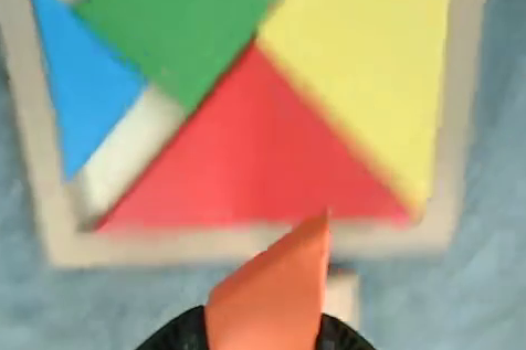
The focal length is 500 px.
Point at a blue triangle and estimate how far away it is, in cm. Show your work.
Pixel: (94, 88)
Opposite edges: (49, 81), (127, 66)
Size in the image = √((127 − 49)² + (81 − 66)²) = 79 px
True size ≈ 2.1 cm
Distance = focal length × true size ÷ size in the image = 500 × 2.1 ÷ 79 = 13.3 cm
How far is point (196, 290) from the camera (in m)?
0.16
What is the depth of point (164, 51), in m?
0.12
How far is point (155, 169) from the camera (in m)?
0.14
